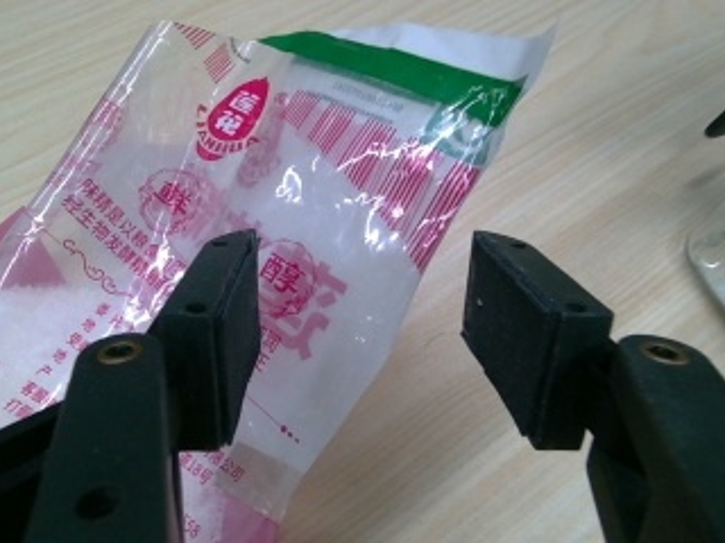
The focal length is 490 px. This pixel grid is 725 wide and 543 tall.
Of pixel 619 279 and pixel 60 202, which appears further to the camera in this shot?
pixel 619 279

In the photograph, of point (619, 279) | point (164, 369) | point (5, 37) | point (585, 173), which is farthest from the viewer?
point (5, 37)

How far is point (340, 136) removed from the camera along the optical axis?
0.126m

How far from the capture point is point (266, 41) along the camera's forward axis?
0.495 feet

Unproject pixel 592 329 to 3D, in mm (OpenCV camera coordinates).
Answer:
(36, 9, 78)

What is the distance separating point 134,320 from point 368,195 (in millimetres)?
70

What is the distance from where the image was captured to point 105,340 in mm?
70

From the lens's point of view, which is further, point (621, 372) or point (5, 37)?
point (5, 37)

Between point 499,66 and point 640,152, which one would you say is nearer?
point 499,66

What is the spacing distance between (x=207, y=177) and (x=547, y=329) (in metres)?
0.100

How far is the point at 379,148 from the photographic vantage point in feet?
0.400

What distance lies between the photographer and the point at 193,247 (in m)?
0.133

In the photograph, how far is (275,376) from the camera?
120 mm

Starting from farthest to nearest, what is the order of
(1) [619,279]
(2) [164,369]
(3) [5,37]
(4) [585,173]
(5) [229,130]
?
(3) [5,37] > (4) [585,173] > (1) [619,279] > (5) [229,130] > (2) [164,369]

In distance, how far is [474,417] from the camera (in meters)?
0.163

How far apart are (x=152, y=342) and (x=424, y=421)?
111mm

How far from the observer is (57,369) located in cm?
12.1

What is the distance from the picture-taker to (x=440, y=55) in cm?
12.4

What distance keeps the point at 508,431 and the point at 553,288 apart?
0.298 feet

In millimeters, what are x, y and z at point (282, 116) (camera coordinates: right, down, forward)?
(-22, -43, 135)

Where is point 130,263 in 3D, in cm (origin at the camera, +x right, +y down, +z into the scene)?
(-6.3, -0.2, 13.0)

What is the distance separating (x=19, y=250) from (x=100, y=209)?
22mm

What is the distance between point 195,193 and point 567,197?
0.502 ft
